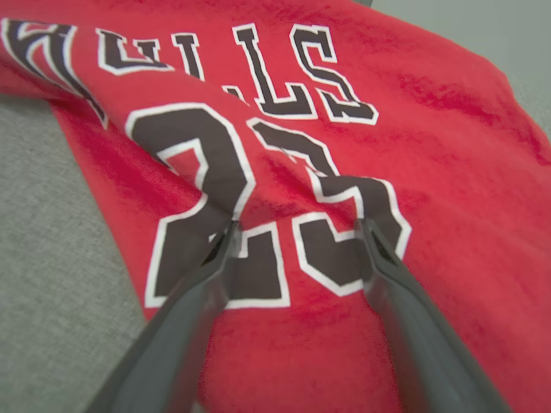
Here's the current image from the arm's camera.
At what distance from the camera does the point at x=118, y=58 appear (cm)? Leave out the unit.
10.3
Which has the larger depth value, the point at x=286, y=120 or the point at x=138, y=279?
point at x=286, y=120
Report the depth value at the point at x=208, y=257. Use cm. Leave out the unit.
8.8
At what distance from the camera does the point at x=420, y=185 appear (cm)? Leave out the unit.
12.2
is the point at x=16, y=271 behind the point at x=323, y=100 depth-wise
no
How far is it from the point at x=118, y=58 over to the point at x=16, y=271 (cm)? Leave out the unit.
8.3
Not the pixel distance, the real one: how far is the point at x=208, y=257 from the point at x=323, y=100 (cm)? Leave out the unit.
9.6
